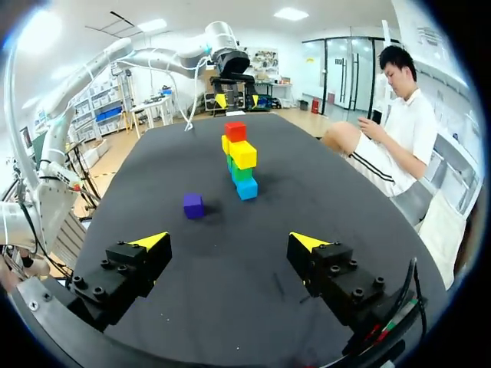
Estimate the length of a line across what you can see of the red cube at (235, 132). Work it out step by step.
Actual span ≈ 3.7 cm
Opposite edges: (235, 122), (235, 142)
Span in the image = 142 - 122 = 20 px
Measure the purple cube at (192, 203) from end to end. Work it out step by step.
Actual span ≈ 4.1 cm
Opposite edges: (191, 193), (195, 217)
Span in the image = sqrt((195 - 191)^2 + (217 - 193)^2) = 24 px
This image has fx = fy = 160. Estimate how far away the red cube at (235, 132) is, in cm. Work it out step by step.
Distance = focal length * actual span / span in the image = 160 * 3.7 / 20 = 29.6 cm
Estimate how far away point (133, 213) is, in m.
0.269
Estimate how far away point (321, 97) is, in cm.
377.6
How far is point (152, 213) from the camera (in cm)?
27.1
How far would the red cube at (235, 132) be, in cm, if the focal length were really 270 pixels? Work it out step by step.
Distance = focal length * actual span / span in the image = 270 * 3.7 / 20 = 50.0 cm
